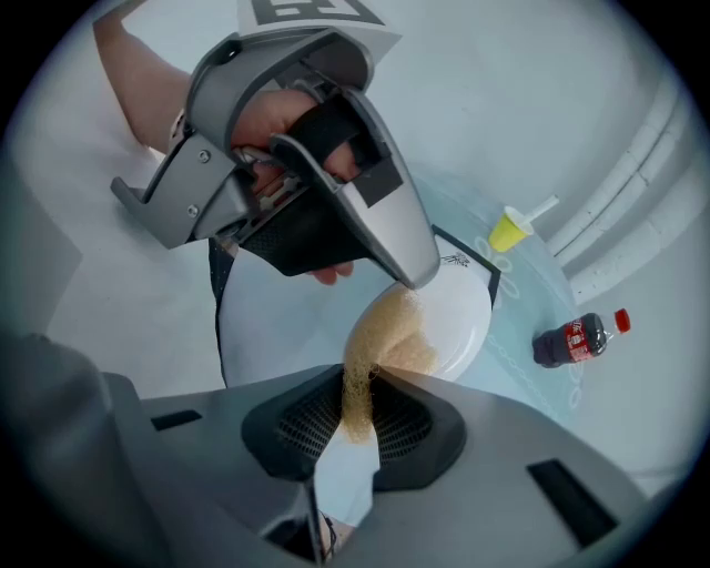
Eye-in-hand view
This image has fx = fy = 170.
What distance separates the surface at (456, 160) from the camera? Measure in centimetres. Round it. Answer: 51 centimetres
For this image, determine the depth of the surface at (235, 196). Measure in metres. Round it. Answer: 0.07 metres
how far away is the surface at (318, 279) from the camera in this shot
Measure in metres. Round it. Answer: 0.13 metres
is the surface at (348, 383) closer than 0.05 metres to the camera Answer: no
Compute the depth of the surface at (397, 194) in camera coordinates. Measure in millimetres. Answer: 77 millimetres
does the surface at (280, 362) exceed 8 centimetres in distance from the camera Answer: yes
